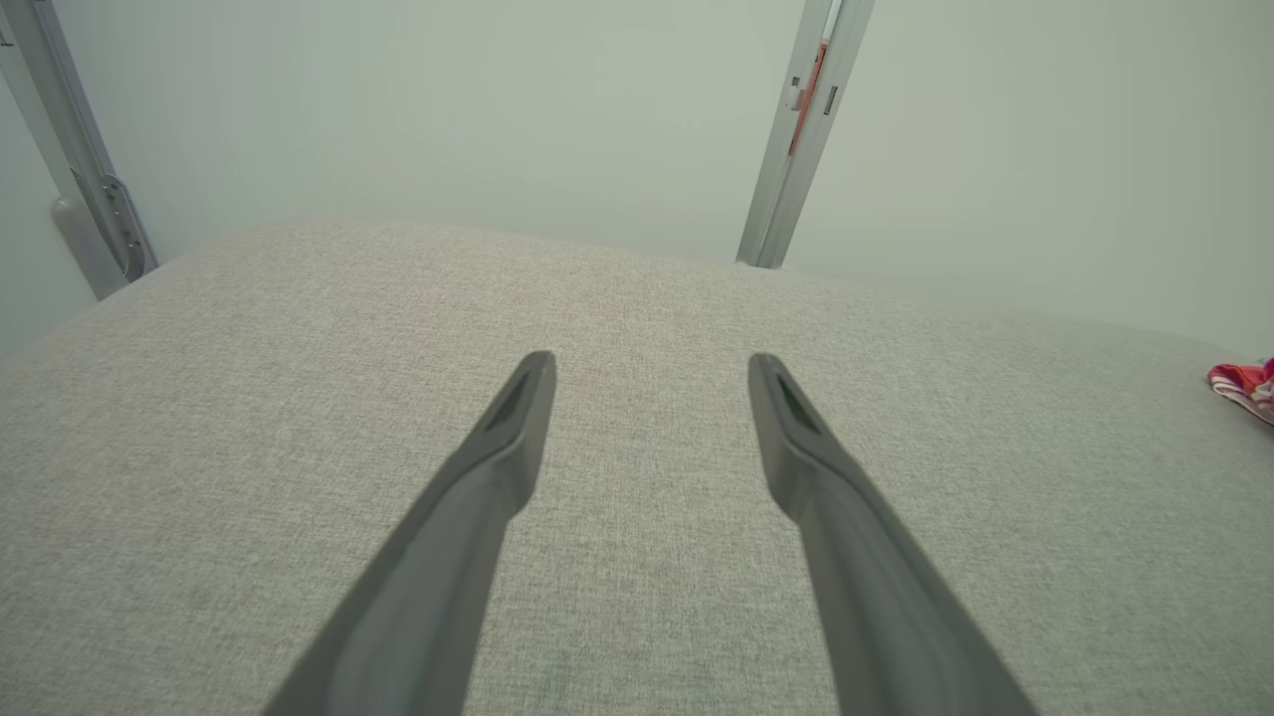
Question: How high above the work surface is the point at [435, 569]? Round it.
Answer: It's 12 cm up.

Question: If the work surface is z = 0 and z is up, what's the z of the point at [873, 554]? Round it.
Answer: Its height is 13 cm.

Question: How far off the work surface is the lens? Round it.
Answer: The camera is at 19 cm.

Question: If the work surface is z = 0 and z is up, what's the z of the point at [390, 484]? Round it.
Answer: It's 0 cm up.

